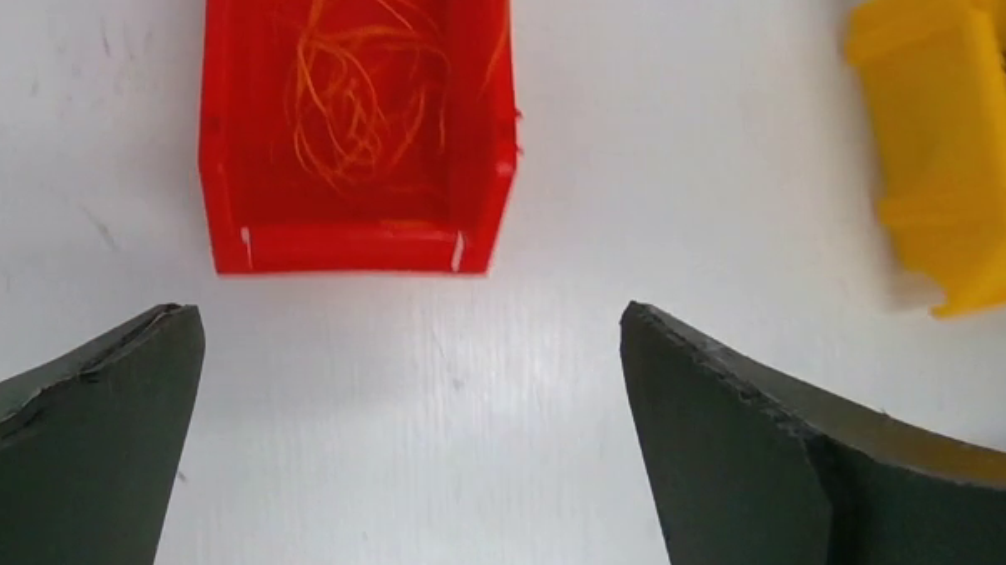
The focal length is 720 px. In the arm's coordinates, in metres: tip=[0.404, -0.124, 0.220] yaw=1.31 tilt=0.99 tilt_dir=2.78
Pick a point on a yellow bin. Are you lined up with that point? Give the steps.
Yellow bin: at (1003, 248)
Where the gripper would land if lowered straight down: (346, 315)
Gap right in the picture ≈ 0.302 m
Gap up in the picture ≈ 0.031 m
Picture right, in the arm's axes = (cos(yaw), sin(yaw)) = (cos(1.31), sin(1.31)) = (0.258, 0.966)
Picture up, in the arm's axes = (-sin(yaw), cos(yaw)) = (-0.966, 0.258)
Move = gap right × picture right + gap up × picture up = 0.302 × (0.258, 0.966) + 0.031 × (-0.966, 0.258) = (0.048, 0.300) m
New position = tip + move = (0.404, -0.124) + (0.048, 0.300) = (0.452, 0.176) m
Length of the move = √(0.048² + 0.300²) = 0.304 m
Lined up (within 0.02 m)? 0.304 ≥ 0.02, so no
